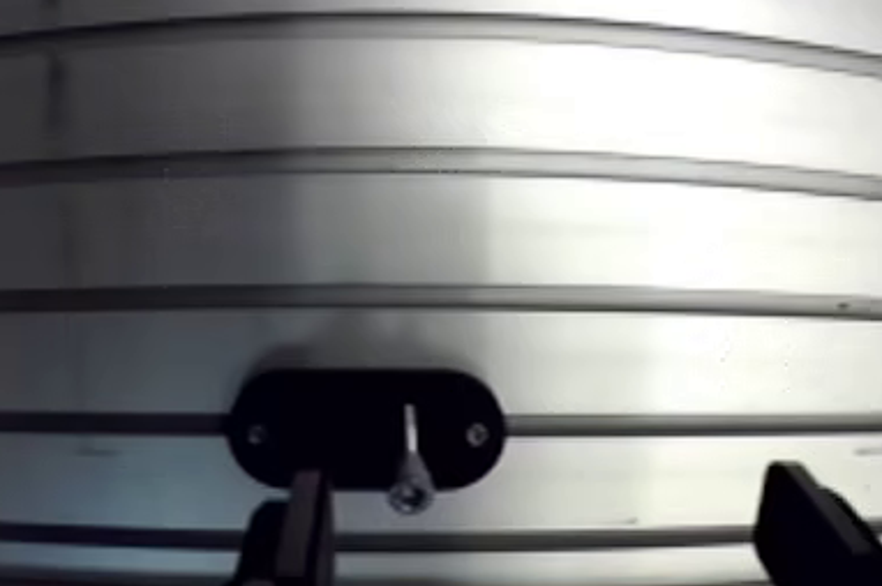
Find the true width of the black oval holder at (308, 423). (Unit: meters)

Roughly 0.044 m

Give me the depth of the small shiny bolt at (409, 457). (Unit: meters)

Roughly 0.300 m

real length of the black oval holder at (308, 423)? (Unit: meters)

Roughly 0.107 m

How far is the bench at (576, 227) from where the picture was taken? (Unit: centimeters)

Roughly 31.9 cm

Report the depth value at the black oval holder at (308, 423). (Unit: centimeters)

Roughly 32.5 cm

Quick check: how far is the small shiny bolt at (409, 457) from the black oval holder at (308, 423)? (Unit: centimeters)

Roughly 4.6 cm

